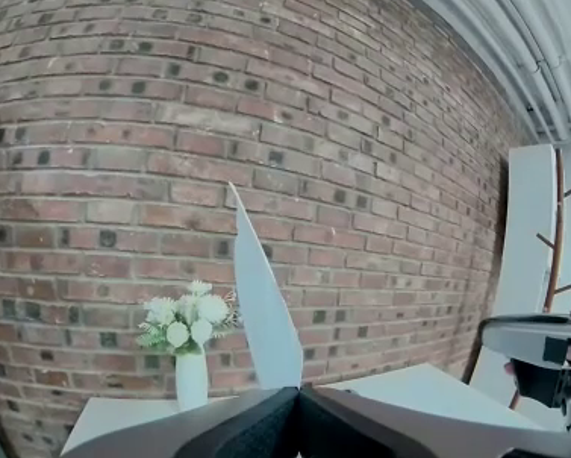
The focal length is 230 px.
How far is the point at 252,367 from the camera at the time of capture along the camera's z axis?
53.9cm

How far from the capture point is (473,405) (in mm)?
462

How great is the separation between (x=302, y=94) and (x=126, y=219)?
1.753 feet

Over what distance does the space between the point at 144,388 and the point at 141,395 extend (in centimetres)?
2.1

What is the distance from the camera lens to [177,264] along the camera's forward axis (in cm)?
48.5

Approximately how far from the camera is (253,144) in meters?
0.554

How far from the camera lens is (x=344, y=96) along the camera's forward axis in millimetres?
654

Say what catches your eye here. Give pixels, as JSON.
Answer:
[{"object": "paper", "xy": [265, 305]}]

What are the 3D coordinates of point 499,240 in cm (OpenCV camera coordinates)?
(128.6, 1.0, 108.7)

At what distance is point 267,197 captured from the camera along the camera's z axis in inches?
22.24

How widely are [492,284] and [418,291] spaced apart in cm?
80.5

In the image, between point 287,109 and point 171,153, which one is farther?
point 287,109

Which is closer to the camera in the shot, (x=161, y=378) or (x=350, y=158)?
(x=161, y=378)

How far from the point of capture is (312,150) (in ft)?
2.009

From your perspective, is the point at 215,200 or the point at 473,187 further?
the point at 473,187

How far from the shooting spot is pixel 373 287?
69.3 centimetres

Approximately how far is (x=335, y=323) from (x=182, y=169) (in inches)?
22.99

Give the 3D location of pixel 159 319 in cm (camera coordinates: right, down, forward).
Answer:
(-21.8, 14.7, 34.4)
